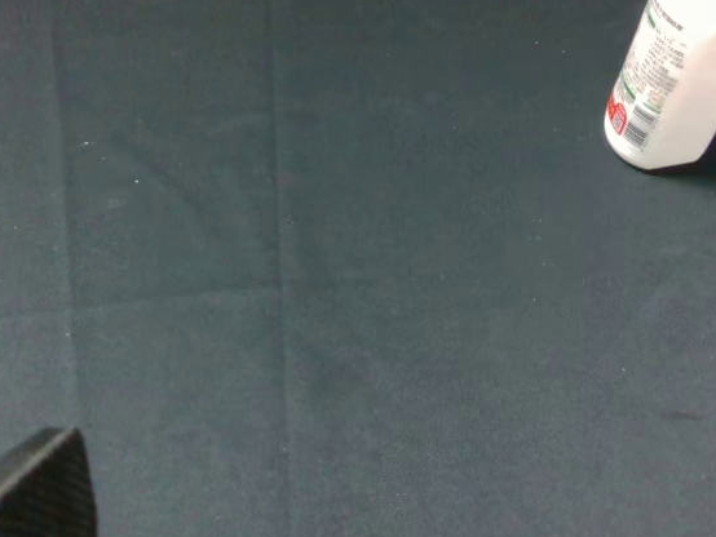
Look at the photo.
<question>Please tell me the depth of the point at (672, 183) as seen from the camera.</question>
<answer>41.5 centimetres</answer>
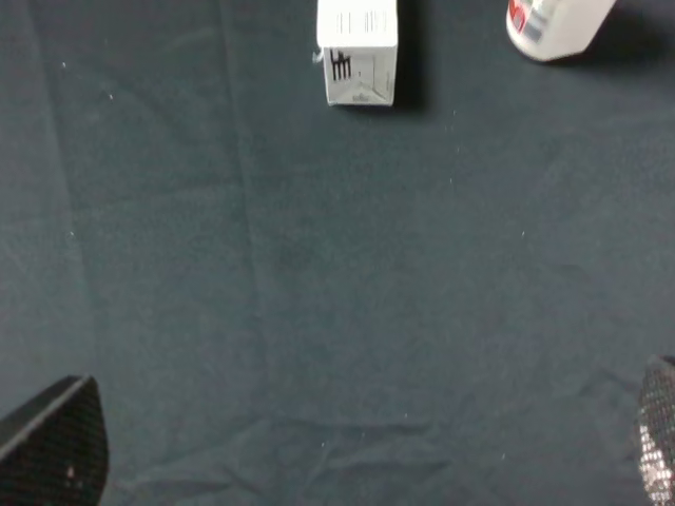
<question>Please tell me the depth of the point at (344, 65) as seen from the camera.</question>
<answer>36.0 centimetres</answer>
